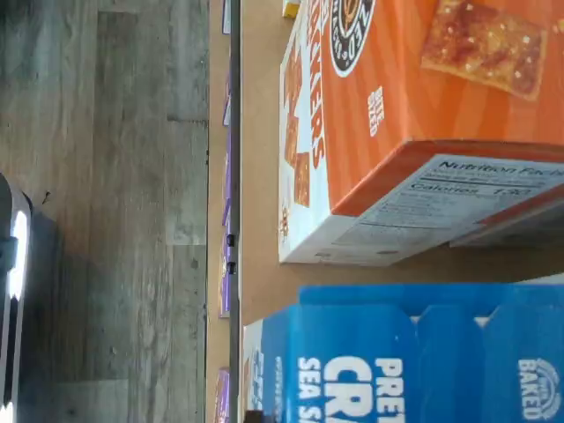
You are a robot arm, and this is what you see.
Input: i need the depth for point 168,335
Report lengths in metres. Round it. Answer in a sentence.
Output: Measured from the camera, point 168,335 is 1.00 m away.
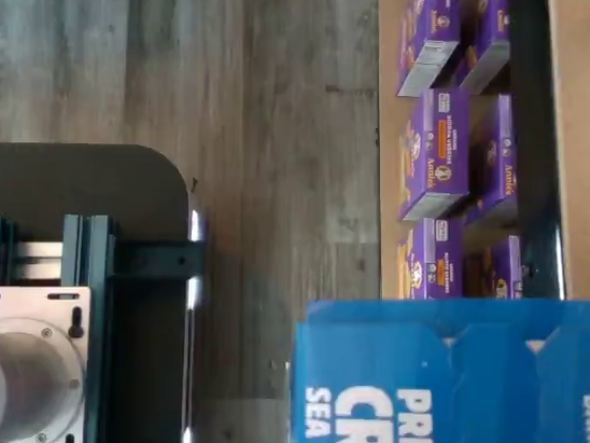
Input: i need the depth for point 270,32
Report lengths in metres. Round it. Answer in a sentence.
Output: Measured from the camera, point 270,32 is 1.14 m away.
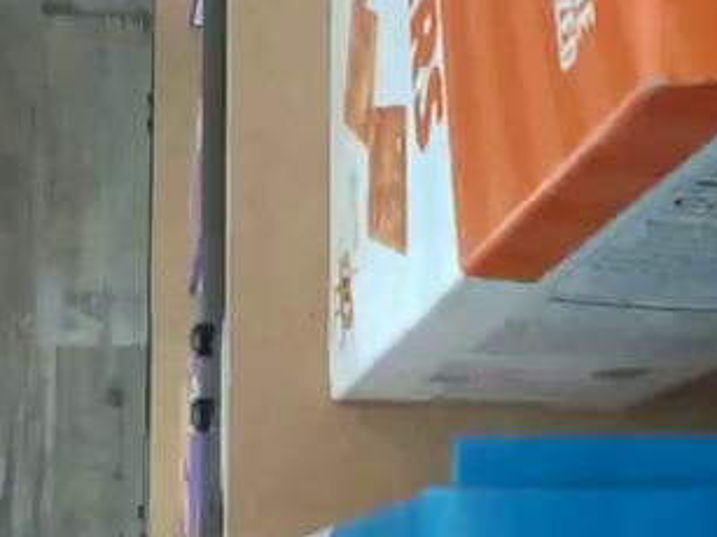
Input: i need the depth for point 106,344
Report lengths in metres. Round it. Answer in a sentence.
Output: Measured from the camera, point 106,344 is 1.05 m away.
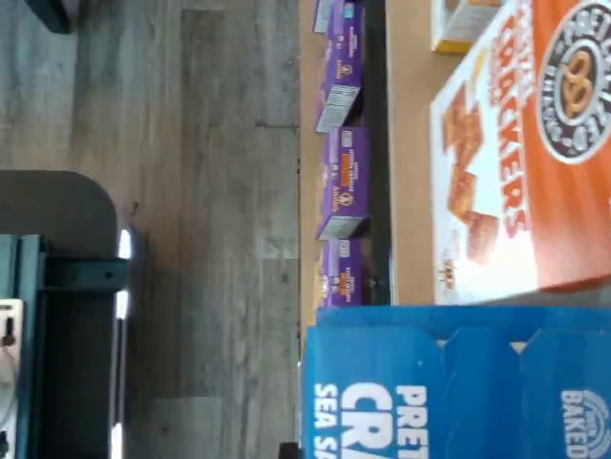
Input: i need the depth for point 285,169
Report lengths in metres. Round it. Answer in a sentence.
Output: Measured from the camera, point 285,169 is 1.12 m away.
